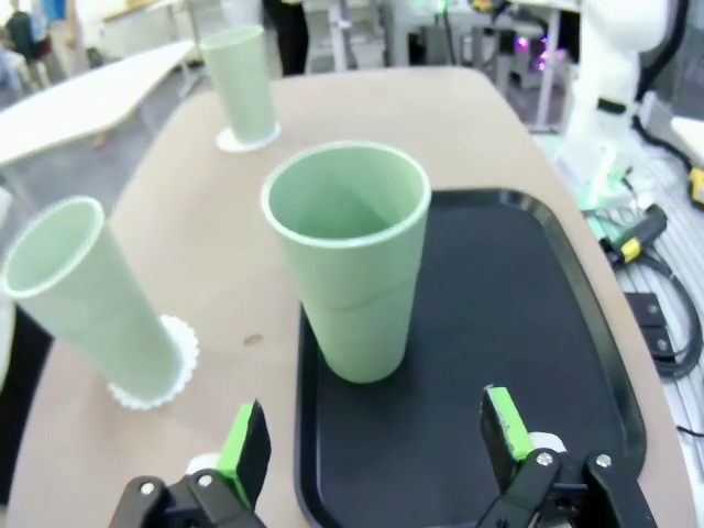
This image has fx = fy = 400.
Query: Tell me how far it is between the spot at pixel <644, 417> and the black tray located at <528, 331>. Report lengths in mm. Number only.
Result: 129
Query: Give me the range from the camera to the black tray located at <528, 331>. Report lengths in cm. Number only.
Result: 31.6
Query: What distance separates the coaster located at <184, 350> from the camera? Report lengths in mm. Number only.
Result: 335
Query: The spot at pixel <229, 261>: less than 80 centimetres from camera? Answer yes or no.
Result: Yes
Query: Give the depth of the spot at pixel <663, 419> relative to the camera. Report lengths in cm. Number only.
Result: 24.1
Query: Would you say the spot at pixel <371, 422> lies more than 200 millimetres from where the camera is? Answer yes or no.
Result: Yes
